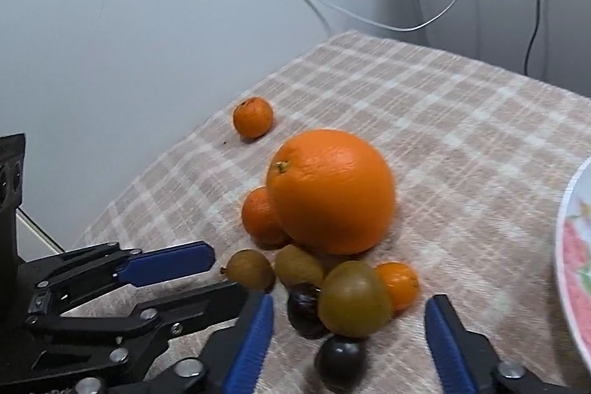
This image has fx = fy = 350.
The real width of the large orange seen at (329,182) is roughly 6.4 cm.
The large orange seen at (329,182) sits 16.0 cm from the camera.
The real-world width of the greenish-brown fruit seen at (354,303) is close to 3.1 cm.
